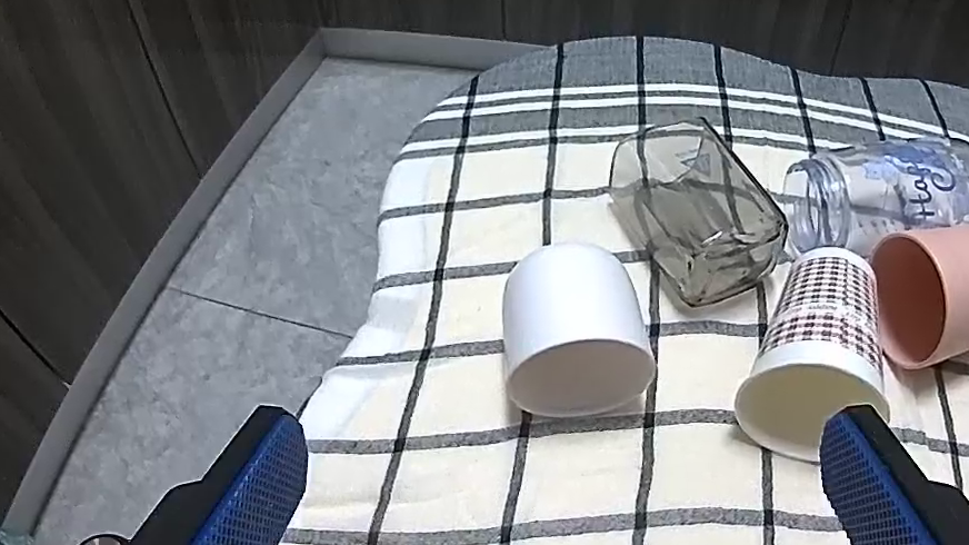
Would a person facing the camera need to reach to their left to get the patterned paper cup at x=815, y=366?
yes
Suppose the picture is shown in a mirror. Does the pink cup at x=965, y=291 then appear on the right?
no
After a horizontal flip of the image, would the patterned paper cup at x=815, y=366 sit on the right side of the white cup at x=577, y=327?
no
Should I advise someone starting from the white cup at x=577, y=327 to search to the left in the image for the pink cup at x=965, y=291?
no
